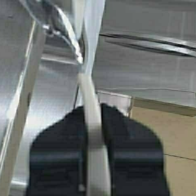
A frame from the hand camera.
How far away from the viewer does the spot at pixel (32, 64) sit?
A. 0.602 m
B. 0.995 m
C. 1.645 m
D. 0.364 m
D.
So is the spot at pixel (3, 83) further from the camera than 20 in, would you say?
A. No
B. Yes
A.
